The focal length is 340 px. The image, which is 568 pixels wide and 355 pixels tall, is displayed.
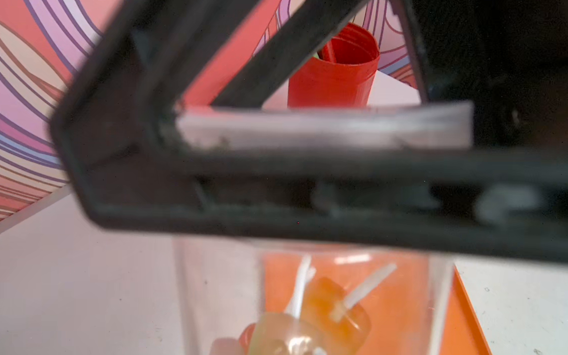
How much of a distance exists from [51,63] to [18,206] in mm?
176

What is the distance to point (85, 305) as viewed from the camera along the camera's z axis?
33.7 centimetres

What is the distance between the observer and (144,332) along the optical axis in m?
0.322

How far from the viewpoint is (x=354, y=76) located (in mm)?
390

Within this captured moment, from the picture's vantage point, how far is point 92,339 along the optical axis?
0.316 m

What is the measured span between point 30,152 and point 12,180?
0.039m

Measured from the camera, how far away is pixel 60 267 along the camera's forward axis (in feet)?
1.197

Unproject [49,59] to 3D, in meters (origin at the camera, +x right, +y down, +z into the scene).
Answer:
(-0.266, -0.124, 0.396)

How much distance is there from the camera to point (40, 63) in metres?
0.391

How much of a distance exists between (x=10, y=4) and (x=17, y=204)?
0.721 ft

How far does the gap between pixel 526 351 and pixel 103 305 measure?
1.423ft

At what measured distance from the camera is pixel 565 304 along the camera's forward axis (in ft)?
1.196

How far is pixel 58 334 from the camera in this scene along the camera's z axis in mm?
317

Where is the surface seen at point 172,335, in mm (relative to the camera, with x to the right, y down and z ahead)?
(-110, 146, 321)

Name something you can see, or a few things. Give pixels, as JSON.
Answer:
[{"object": "jar", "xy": [311, 330]}]
